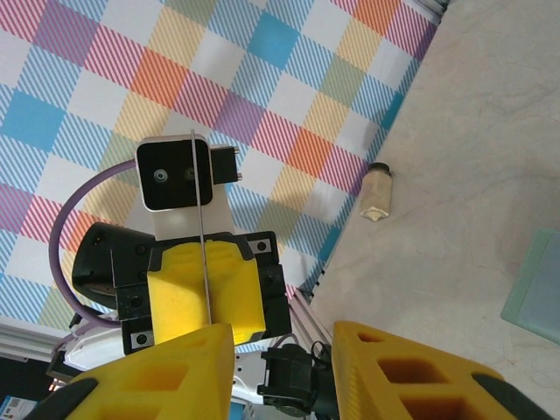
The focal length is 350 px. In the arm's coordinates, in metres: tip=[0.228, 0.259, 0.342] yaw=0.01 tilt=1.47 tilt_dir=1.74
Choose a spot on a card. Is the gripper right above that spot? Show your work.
Card: at (199, 218)
Spot straight below the gripper: right of the picture
Gap right in the picture ≈ -0.057 m
Gap up in the picture ≈ 0.104 m
Picture right, in the arm's axes = (cos(yaw), sin(yaw)) = (cos(0.01), sin(0.01)) = (1.000, 0.010)
Picture up, in the arm's axes = (-sin(yaw), cos(yaw)) = (-0.010, 1.000)
Move = gap right × picture right + gap up × picture up = -0.057 × (1.000, 0.010) + 0.104 × (-0.010, 1.000) = (-0.058, 0.103) m
Goal = tip + move = (0.228, 0.259) + (-0.058, 0.103) = (0.170, 0.362) m
Distance to move = √((-0.058)² + 0.103²) = 0.118 m
Lined up (within 0.02 m)? 0.118 ≥ 0.02, so no
